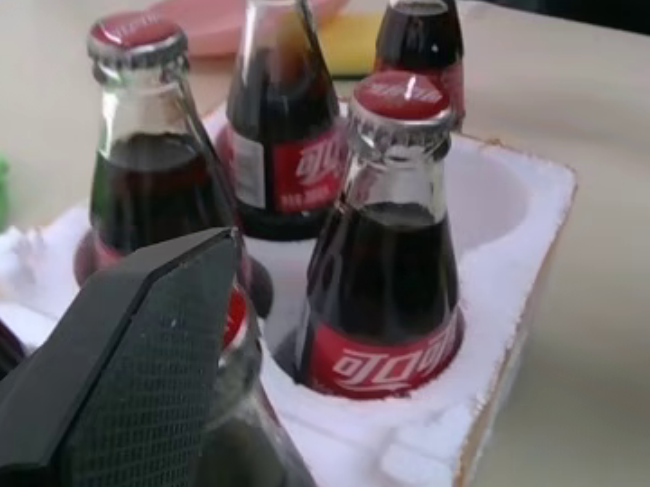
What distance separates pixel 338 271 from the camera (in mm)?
210

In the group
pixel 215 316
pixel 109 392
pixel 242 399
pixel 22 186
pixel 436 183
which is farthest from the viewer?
pixel 22 186

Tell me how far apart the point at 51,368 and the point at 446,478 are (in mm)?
142

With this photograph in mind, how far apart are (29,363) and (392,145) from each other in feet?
0.431

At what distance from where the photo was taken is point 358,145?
192mm

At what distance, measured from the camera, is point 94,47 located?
0.210 meters

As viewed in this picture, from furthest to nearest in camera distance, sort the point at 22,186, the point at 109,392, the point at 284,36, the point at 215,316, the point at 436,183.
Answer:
the point at 22,186
the point at 284,36
the point at 436,183
the point at 215,316
the point at 109,392

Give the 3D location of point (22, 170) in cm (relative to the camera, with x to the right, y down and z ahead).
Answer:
(-19.5, -4.9, 48.9)

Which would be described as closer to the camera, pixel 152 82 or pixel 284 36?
pixel 152 82

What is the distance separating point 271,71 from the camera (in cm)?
28.4

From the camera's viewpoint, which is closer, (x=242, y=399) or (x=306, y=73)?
(x=242, y=399)

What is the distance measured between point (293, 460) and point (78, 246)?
0.141 meters

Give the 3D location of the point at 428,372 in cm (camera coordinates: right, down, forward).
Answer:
(3.3, 4.0, 22.4)

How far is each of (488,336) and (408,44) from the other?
0.187 meters

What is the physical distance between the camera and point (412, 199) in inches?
7.76

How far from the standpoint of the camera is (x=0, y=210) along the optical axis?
0.447m

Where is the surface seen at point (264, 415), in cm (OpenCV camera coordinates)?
(-1.2, 3.4, 14.8)

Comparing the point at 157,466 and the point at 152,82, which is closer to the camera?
the point at 157,466

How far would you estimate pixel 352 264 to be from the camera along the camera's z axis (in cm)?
20.7

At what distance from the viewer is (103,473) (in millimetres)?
66

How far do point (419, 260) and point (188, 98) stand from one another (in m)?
0.091

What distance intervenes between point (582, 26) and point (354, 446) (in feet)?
2.020

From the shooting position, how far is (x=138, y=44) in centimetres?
21.2
